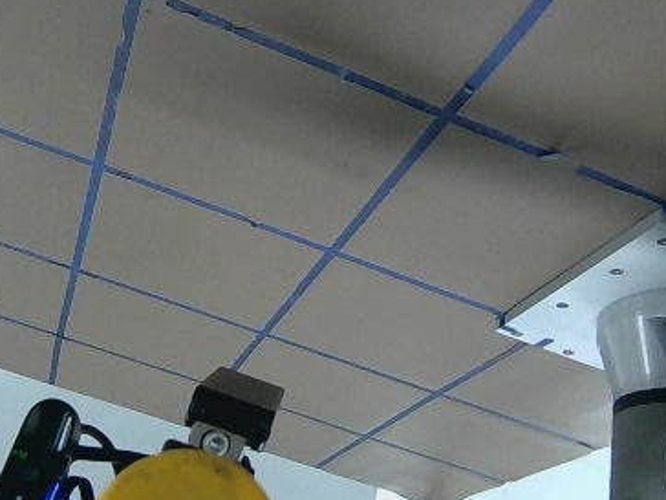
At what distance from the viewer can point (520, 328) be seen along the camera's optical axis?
2.881ft

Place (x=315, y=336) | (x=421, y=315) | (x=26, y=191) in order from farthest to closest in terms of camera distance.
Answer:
1. (x=315, y=336)
2. (x=421, y=315)
3. (x=26, y=191)

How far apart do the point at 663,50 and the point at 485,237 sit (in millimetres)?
255

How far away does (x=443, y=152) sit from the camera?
26.60 inches

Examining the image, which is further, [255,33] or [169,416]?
[169,416]

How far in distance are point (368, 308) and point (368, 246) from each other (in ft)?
0.423

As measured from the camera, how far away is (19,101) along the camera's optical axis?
2.367 ft

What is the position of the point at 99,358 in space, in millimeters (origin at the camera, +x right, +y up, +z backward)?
(-342, -158, -1227)

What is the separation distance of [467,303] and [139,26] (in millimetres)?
438

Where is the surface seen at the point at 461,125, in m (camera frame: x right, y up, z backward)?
(0.096, 0.093, -0.644)

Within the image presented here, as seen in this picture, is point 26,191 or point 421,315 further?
point 421,315

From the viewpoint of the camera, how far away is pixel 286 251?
0.856 m

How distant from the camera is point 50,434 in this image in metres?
0.372

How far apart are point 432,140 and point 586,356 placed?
360 millimetres

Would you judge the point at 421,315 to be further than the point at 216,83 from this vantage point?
Yes

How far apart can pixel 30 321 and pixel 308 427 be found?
44.6 centimetres

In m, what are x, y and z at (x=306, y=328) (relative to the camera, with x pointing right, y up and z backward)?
(-0.032, -0.093, -1.008)

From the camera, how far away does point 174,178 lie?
778mm

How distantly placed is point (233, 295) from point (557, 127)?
459 millimetres

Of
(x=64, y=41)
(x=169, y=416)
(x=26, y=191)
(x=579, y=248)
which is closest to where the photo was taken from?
(x=64, y=41)

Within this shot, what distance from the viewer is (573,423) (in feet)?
3.593

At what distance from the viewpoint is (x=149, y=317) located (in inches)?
41.91

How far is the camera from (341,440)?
132.8 cm
